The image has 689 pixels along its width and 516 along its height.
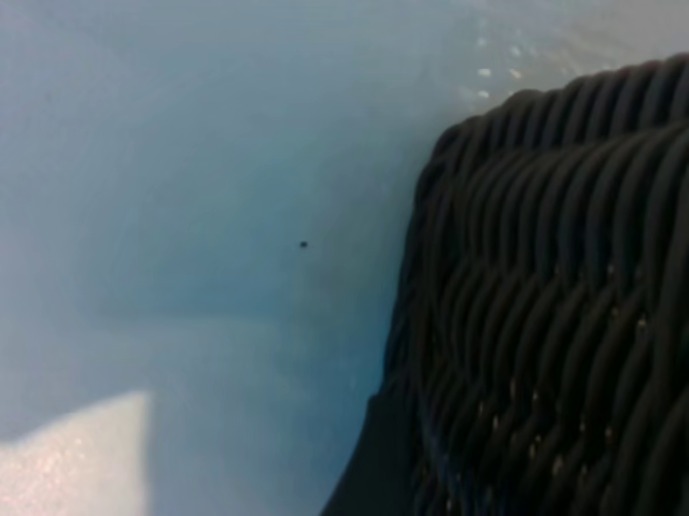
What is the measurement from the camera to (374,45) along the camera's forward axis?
5.05 inches

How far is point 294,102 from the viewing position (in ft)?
0.40

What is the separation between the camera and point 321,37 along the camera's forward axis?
12.1 cm

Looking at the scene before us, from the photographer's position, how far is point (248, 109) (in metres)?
0.12

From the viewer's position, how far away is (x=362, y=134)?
132mm
